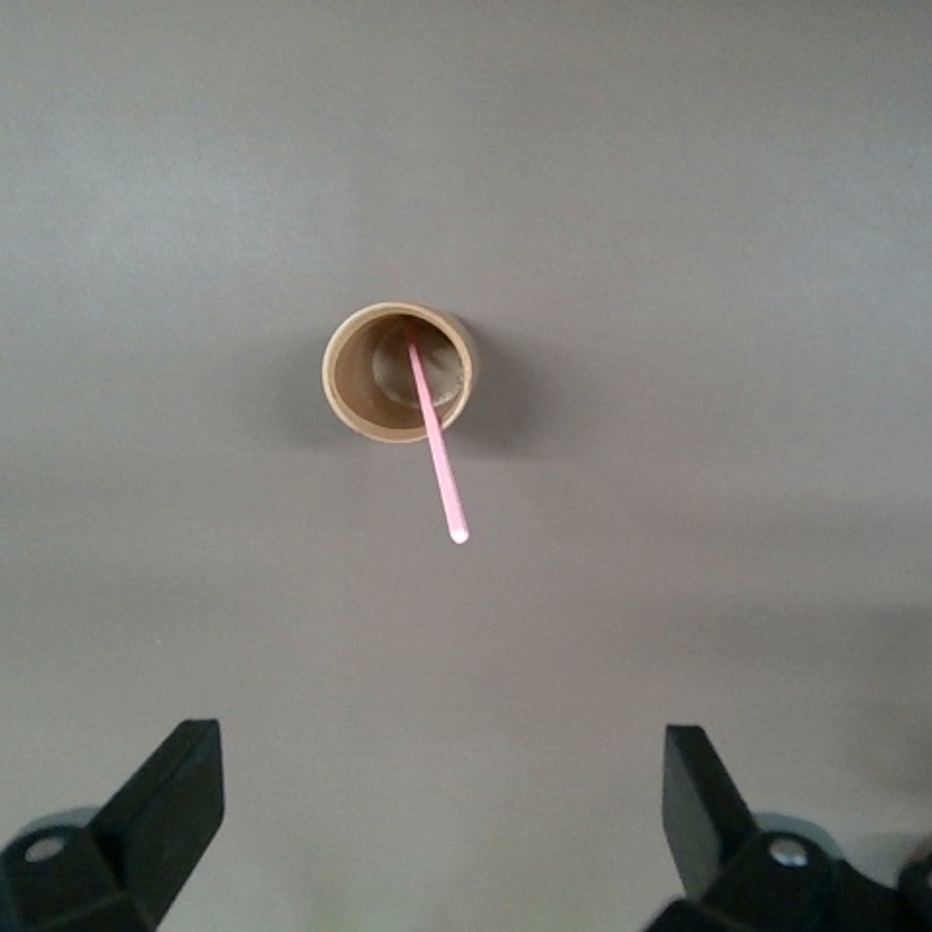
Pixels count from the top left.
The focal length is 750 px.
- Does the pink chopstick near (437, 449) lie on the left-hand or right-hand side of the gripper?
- Left, no doubt.
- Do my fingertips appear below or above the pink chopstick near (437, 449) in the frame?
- In the frame, the fingertips are below the pink chopstick near (437, 449).
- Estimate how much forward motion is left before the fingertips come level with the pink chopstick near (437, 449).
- The pink chopstick near (437, 449) is 9.3in ahead.
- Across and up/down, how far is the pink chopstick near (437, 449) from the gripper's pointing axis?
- It's 0.8in to the left and 1.7in up in the gripper's frame.
